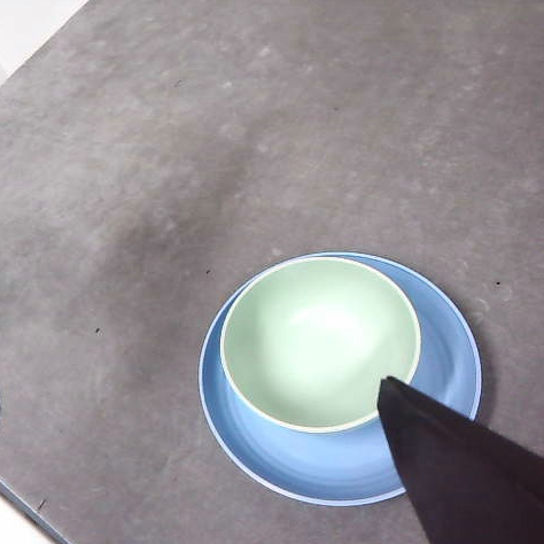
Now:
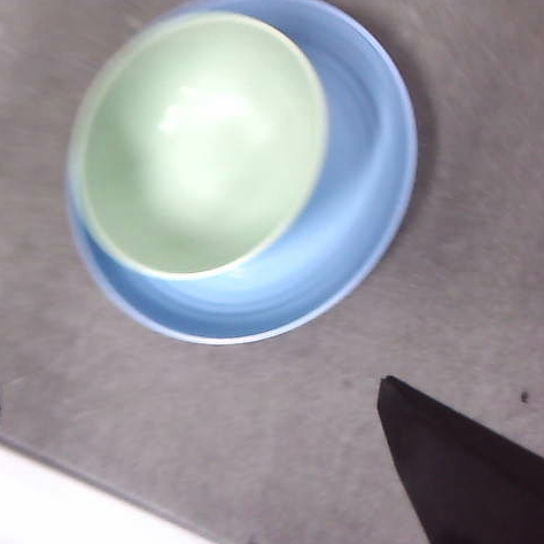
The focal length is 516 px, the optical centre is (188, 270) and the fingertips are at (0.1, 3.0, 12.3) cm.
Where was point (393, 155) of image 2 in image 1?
[461, 395]
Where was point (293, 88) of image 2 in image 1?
[397, 328]
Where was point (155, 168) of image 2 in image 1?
[272, 348]
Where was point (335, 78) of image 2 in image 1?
[424, 330]
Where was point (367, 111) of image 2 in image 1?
[445, 360]
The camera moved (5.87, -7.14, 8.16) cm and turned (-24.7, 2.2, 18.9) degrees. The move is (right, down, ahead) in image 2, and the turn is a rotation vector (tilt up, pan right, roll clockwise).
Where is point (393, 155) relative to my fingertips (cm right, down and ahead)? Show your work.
Same point in image 1: (461, 395)
Lens distortion: small
Without the rotation = (461, 395) rotated by (24.7, -2.2, -18.9) degrees = (432, 79)
Shift in y = 79 - 155 = -76 px
Pixels from centre = 79 - 270 = -191 px
Depth = (focal length · move down - pixels from centre · move ahead) / shift = (516 · (-7.14) - (-191) · 8.16) / (-76) = (-3684.24 - (-1558.56)) / (-76) = -2125.68 / (-76) = 28.0 cm
Right of the camera = (x - centre x) · depth / focal length = (393 - 188) · 28.0 / 516 = 11.1 cm
Down from the camera = (y - centre y) · depth / focal length = (155 - 270) · 28.0 / 516 = -6.2 cm
From the fingertips = (right, down, depth) - fingertips = (11.1, -6.2, 28.0) - (0.1, 3.0, 12.3) = (11.0, -9.2, 15.7) cm
Is that point where the fingertips would close? no
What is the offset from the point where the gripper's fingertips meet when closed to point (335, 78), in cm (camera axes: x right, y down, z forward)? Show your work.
Same point in image 1: (424, 330)
Lens distortion: small
Without the rotation = (424, 330) rotated by (24.7, -2.2, -18.9) degrees = (387, 23)
Shift in y = 23 - 78 = -55 px
Pixels from centre = 23 - 270 = -247 px
Depth = (focal length · move down - pixels from centre · move ahead) / shift = (516 · (-7.14) - (-247) · 8.16) / (-55) = (-3684.24 - (-2015.52)) / (-55) = -1668.72 / (-55) = 30.3 cm
Right of the camera = (x - centre x) · depth / focal length = (335 - 188) · 30.3 / 516 = 8.6 cm
Down from the camera = (y - centre y) · depth / focal length = (78 - 270) · 30.3 / 516 = -11.3 cm
From the fingertips = (right, down, depth) - fingertips = (8.6, -11.3, 30.3) - (0.1, 3.0, 12.3) = (8.5, -14.3, 18.0) cm
Is that point where the fingertips would close? no
